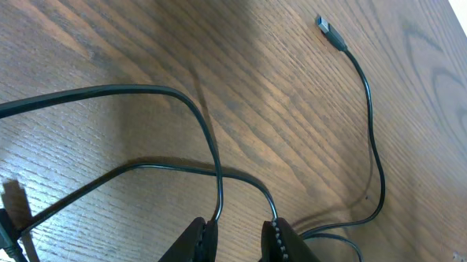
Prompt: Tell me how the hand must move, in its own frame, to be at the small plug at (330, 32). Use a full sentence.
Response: It's 9.0cm to the right, 5.9cm up and 20.7cm forward in the gripper's frame.

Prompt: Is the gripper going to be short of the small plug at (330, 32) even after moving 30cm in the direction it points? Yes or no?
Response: no

